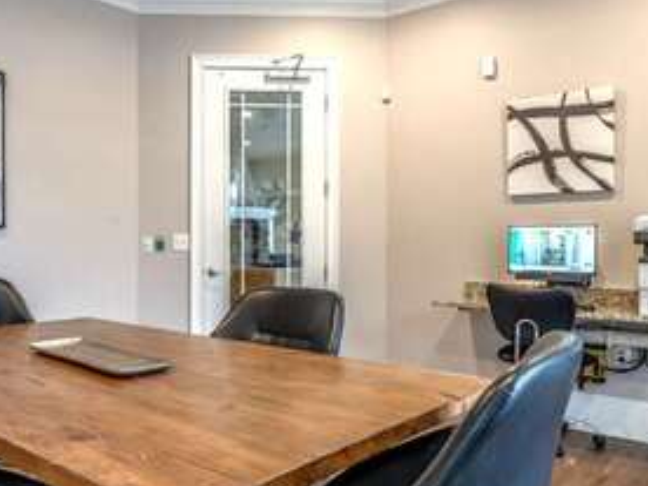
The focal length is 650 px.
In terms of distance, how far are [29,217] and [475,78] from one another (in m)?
2.90

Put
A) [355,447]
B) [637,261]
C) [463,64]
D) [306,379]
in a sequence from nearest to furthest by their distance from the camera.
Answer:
1. [355,447]
2. [306,379]
3. [637,261]
4. [463,64]

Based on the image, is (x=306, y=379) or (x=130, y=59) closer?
(x=306, y=379)

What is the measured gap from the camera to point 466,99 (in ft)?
14.0

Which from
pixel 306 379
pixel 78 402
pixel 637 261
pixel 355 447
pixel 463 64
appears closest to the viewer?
pixel 355 447

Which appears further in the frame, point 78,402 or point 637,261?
point 637,261

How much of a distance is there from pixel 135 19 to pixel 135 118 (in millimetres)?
670

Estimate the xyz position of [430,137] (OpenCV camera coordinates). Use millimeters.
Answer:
(689, -703, 4410)

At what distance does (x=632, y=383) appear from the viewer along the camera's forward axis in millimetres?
3710

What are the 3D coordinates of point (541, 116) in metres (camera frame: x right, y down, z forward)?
(1.25, -0.75, 3.96)

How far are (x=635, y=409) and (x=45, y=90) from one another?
3830 mm

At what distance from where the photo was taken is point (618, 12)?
3.77m

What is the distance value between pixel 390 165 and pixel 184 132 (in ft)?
4.73

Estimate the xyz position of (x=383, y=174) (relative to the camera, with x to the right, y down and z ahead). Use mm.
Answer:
(397, -475, 4598)

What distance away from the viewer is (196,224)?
14.3ft

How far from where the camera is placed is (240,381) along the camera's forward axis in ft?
5.26

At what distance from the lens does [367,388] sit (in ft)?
5.08

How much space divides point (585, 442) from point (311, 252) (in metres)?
2.00

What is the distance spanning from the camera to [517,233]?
13.0 ft

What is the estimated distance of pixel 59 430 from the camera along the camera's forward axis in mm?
1161

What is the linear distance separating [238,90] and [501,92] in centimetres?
171

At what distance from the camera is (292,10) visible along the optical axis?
14.7 feet
